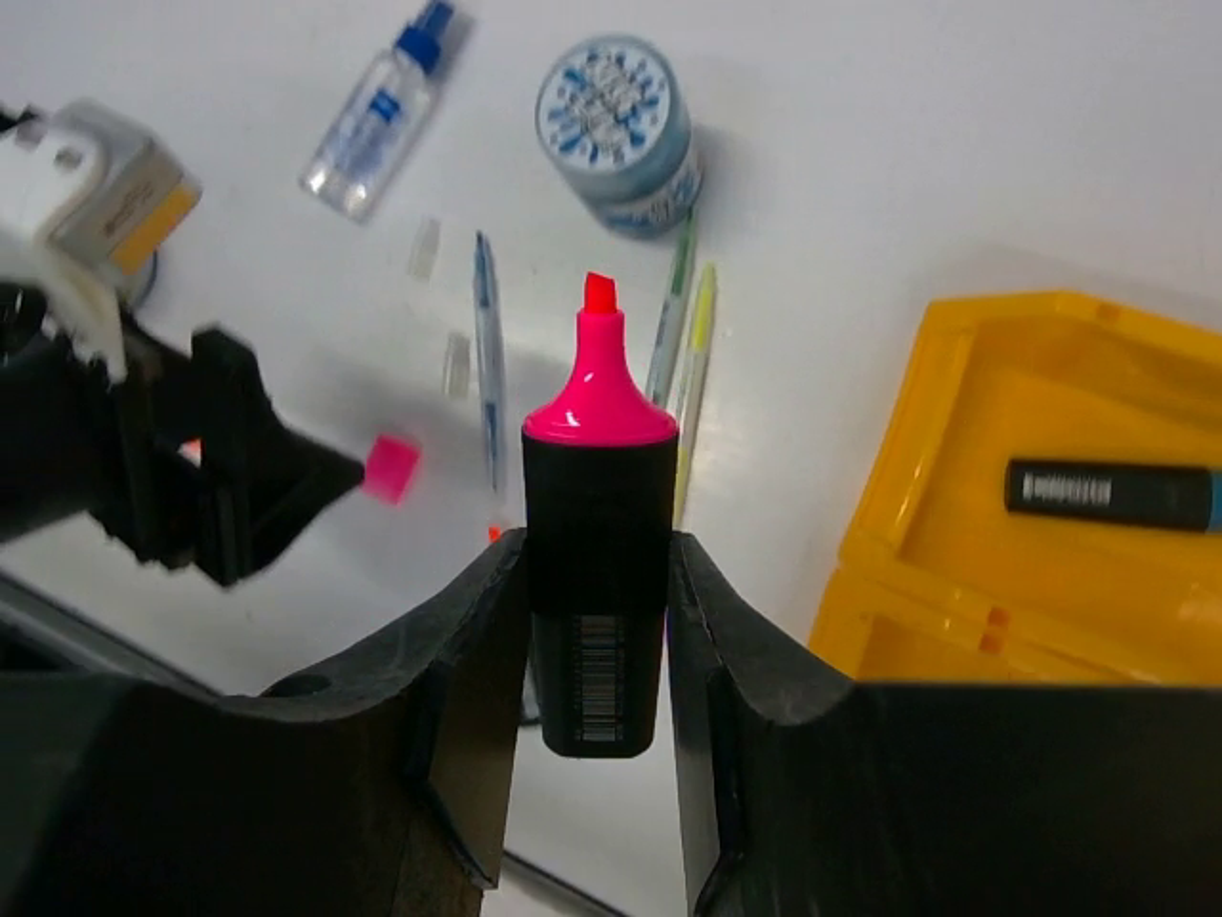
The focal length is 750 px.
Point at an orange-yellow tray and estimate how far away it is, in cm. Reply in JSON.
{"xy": [951, 587], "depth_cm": 26.6}
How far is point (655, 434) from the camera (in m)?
0.130
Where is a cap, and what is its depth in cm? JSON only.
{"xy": [417, 42], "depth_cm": 39.9}
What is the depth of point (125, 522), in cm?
26.1
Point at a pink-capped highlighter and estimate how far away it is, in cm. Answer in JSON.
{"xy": [600, 449], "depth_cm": 12.7}
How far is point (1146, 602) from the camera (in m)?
0.312
